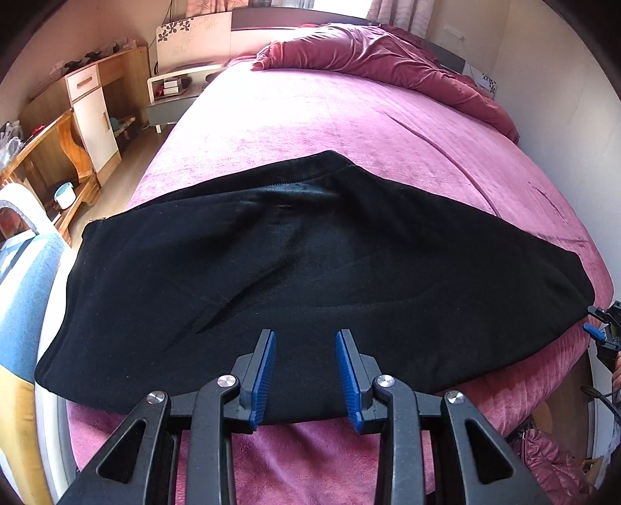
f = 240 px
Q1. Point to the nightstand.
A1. x=175, y=89

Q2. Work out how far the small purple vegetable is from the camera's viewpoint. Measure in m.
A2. No small purple vegetable visible.

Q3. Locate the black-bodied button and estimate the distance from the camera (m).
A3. Black-bodied button not visible.

